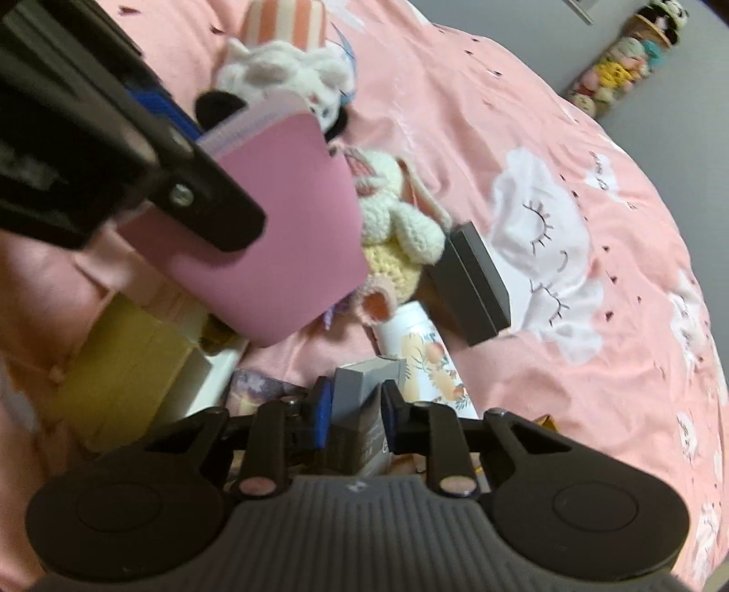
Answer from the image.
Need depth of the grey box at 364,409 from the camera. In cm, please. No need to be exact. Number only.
12
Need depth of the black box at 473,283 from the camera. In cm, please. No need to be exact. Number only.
18
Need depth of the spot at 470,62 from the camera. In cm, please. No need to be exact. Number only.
32
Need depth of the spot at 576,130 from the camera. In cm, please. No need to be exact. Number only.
46
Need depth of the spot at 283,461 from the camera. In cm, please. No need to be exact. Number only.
6
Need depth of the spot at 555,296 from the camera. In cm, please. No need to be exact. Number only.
23
